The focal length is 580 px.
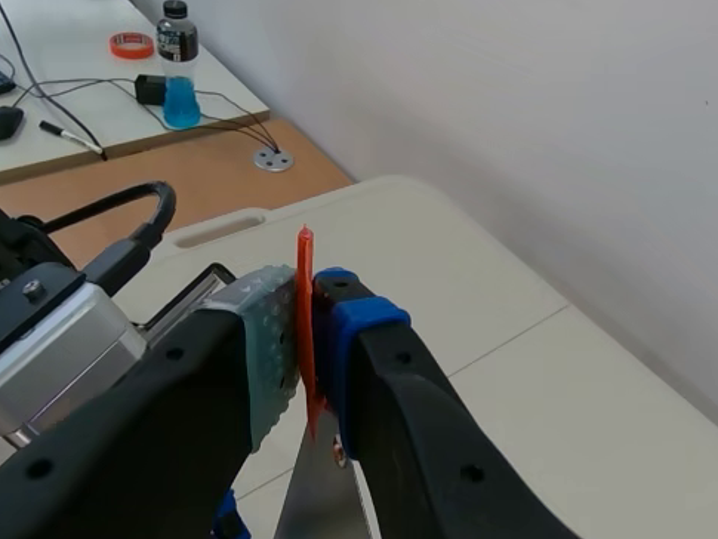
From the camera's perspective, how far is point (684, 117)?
0.59 meters

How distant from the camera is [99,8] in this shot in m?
1.43

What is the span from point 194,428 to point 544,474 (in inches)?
17.82

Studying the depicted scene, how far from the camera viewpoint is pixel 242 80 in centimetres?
129.8

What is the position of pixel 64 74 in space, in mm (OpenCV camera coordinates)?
(-603, -399, 1182)

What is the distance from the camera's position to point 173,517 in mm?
82

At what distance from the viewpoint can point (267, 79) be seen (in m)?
1.22

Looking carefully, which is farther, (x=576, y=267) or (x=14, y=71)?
(x=14, y=71)

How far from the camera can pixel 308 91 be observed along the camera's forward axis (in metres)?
1.11

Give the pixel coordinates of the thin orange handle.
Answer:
(307, 267)

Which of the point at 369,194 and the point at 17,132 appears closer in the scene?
the point at 369,194

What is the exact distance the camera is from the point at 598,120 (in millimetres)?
667

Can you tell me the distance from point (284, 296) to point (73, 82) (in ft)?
4.11

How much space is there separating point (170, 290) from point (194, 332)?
483mm

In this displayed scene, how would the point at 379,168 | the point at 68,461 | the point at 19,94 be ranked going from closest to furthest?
the point at 68,461 → the point at 379,168 → the point at 19,94

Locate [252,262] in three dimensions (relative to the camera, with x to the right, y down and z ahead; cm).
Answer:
(-10.9, -0.7, 59.6)

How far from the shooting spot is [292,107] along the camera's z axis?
1174mm

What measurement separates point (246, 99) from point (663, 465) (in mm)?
1027
